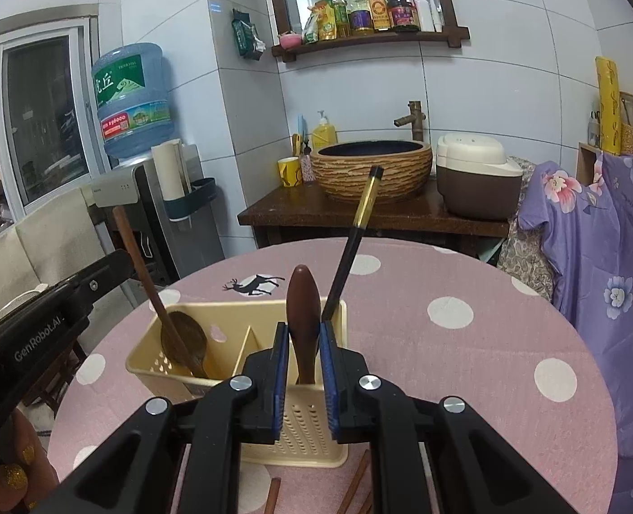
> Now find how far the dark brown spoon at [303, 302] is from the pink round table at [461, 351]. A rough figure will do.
Roughly 28 centimetres
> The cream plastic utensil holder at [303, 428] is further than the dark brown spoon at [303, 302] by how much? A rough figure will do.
Roughly 4 centimetres
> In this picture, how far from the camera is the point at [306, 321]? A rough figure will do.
Roughly 12 centimetres
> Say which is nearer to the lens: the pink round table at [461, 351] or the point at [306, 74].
The pink round table at [461, 351]
